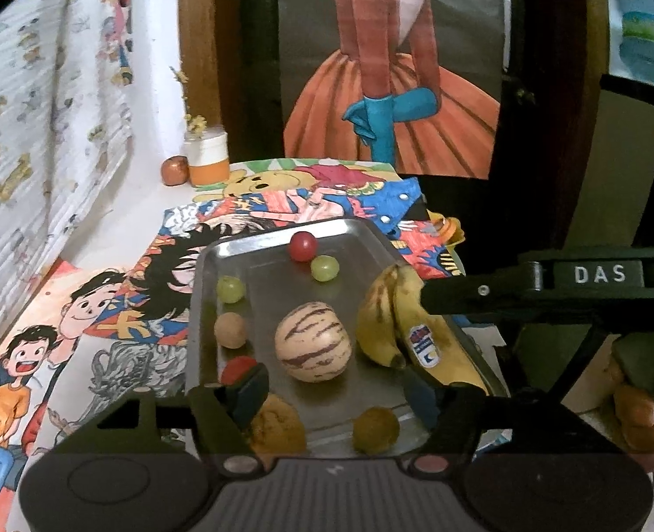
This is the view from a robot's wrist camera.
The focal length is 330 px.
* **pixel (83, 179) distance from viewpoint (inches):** 14
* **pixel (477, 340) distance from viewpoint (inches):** 9
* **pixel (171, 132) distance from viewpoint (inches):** 24
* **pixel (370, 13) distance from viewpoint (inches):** 25
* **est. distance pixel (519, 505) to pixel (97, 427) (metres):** 0.10
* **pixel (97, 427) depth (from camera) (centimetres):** 6
